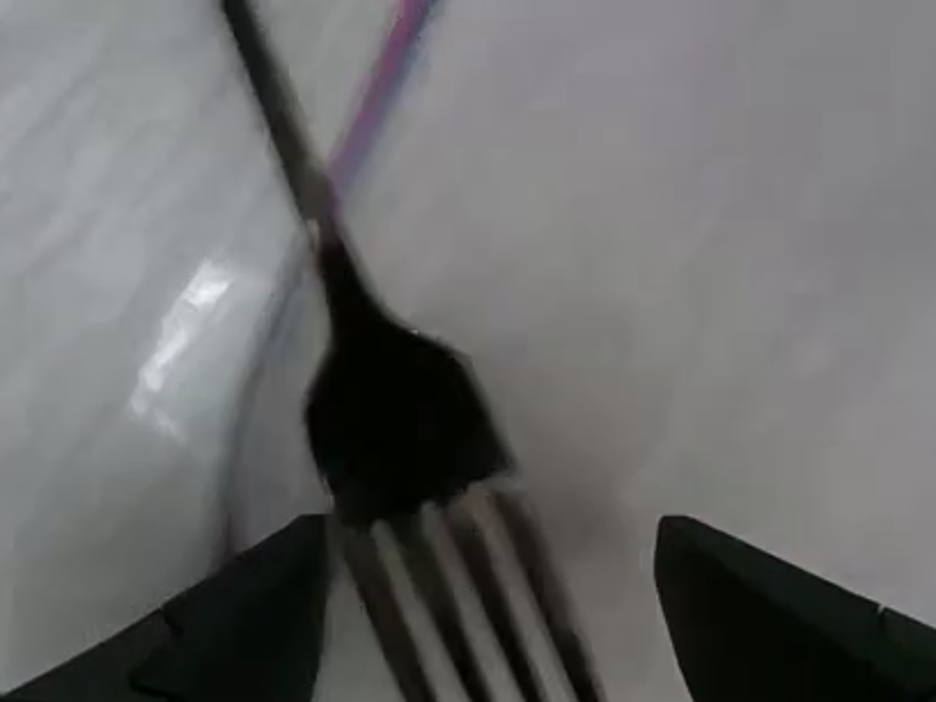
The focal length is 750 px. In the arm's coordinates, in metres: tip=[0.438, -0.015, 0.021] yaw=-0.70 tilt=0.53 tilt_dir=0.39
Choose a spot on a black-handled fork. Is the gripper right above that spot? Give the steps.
Black-handled fork: pixel (409, 450)
Going straight down, the gripper lands at: (476, 546)
Error right in the picture ≈ -0.011 m
Error up in the picture ≈ 0.014 m
Picture right, in the arm's axes = (cos(yaw), sin(yaw)) = (cos(-0.70), sin(-0.70)) = (0.765, -0.644)
Picture up, in the arm's axes = (-sin(yaw), cos(yaw)) = (0.644, 0.765)
Move = error right · picture right + error up · picture up = -0.011 · (0.765, -0.644) + 0.014 · (0.644, 0.765) = (0.001, 0.018) m
Goal = tip + move = (0.438, -0.015) + (0.001, 0.018) = (0.439, 0.003) m
Length of the move = √(0.001² + 0.018²) = 0.018 m
Lined up (within 0.02 m)? 0.018 < 0.02, so yes
